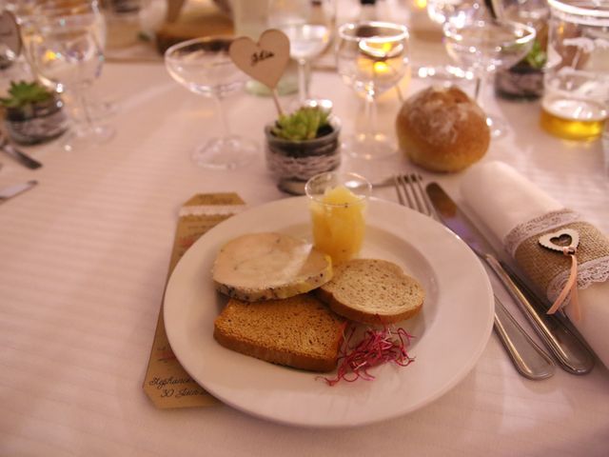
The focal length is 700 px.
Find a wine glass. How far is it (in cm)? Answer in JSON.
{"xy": [371, 75], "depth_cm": 76.9}
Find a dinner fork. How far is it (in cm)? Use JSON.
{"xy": [502, 316], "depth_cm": 54.6}
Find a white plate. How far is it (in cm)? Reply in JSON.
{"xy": [304, 391], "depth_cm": 48.0}
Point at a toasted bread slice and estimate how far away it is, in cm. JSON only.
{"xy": [283, 331], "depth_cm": 52.4}
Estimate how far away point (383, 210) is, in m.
0.656
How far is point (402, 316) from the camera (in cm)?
53.2
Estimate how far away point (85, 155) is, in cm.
84.6
